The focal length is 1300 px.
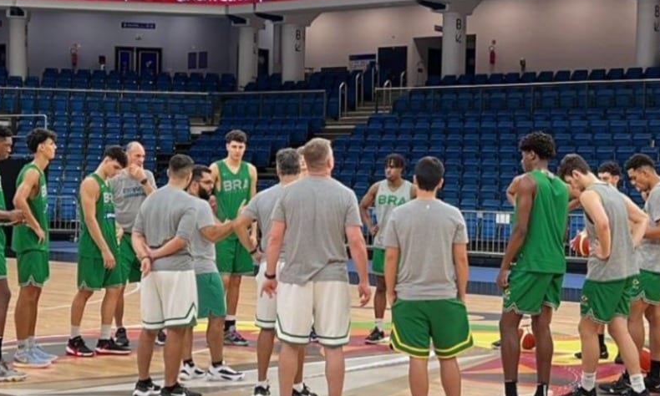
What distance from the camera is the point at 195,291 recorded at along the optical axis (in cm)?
948

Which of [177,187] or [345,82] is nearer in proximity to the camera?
[177,187]

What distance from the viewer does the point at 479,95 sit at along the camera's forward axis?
93.5 feet

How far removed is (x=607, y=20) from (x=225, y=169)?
22569 mm

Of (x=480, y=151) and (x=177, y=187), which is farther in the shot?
(x=480, y=151)

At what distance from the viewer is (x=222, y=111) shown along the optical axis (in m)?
33.0

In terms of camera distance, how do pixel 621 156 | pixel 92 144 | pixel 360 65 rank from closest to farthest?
pixel 621 156 → pixel 92 144 → pixel 360 65

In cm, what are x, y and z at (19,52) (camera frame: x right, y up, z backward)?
(-816, 383, -3389)

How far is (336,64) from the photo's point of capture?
1505 inches

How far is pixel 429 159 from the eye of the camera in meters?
8.47

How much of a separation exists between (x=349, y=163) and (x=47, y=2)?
10.6 meters

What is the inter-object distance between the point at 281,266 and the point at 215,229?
687 mm

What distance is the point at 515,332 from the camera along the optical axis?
9258 millimetres

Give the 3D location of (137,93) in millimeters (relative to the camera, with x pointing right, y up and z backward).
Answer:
(-4821, 2625, -32338)

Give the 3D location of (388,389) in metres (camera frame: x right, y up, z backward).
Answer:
(0.46, -1.51, -10.19)

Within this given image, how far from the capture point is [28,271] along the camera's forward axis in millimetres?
10838

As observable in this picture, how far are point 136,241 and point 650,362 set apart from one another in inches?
166

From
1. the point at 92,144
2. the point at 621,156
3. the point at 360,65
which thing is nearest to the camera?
the point at 621,156

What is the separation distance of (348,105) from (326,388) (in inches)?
892

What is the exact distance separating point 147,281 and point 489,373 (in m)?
3.30

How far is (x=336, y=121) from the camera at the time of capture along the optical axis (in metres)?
31.6

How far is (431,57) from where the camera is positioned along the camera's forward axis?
119 feet

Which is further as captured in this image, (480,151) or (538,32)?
(538,32)
